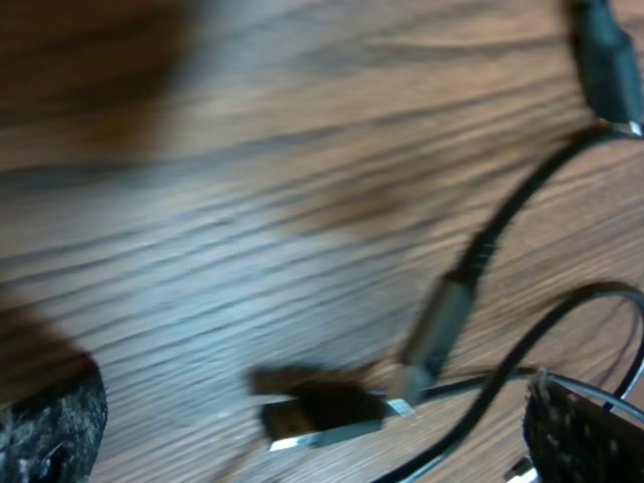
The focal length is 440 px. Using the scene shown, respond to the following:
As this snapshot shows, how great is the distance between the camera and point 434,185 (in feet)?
0.353

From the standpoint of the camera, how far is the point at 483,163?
11.1cm

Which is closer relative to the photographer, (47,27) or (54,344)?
(47,27)

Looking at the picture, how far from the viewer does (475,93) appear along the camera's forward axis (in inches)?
3.88

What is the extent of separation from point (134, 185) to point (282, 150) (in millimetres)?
28

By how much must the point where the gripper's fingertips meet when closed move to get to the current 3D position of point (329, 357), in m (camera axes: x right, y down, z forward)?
(0.003, -0.001, 0.029)

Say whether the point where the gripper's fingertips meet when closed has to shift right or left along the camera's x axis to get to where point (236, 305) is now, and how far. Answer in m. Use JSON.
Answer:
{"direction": "left", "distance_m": 0.019}

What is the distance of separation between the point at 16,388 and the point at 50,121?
0.057 metres

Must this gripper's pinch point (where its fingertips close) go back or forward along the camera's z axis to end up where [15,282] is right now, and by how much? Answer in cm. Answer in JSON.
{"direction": "back", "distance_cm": 1.8}

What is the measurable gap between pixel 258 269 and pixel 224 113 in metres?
0.036

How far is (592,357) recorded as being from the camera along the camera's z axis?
0.203 m

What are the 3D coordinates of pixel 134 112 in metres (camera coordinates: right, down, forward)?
(-0.031, -0.021, 0.072)

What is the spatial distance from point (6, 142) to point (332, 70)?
0.183 feet

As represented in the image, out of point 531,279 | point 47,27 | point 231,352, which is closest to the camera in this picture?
point 47,27

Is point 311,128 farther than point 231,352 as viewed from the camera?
No

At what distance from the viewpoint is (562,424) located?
0.081 metres

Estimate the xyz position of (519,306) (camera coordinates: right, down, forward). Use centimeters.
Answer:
(7.0, 2.3, 15.3)

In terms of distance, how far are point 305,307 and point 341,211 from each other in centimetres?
2.7

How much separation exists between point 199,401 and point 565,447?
0.272 feet

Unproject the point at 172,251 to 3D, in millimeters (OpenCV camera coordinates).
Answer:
(-30, 2, 87)

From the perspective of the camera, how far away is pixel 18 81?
6.3 centimetres

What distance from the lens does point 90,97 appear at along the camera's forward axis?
2.68 inches

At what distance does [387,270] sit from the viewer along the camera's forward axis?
0.116 m

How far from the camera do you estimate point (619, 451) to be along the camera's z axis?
0.218 feet

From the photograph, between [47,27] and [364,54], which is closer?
[47,27]

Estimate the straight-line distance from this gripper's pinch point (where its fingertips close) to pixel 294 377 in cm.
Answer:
2.8

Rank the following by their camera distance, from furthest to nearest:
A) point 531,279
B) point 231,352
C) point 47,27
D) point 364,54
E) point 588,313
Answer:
point 588,313
point 531,279
point 231,352
point 364,54
point 47,27
